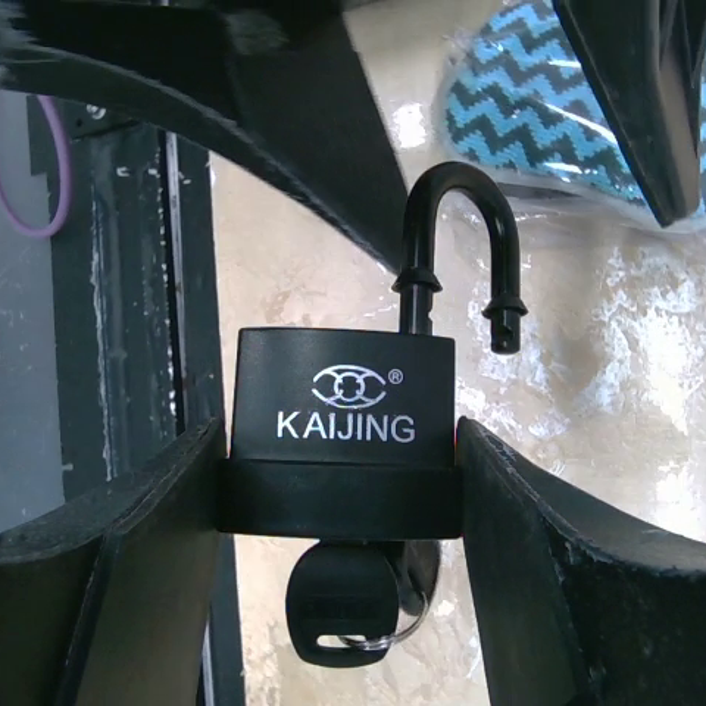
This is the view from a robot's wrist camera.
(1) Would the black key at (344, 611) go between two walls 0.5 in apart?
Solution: No
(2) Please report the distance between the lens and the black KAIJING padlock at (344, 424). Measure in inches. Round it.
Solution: 5 in
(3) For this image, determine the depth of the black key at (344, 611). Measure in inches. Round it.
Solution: 5 in
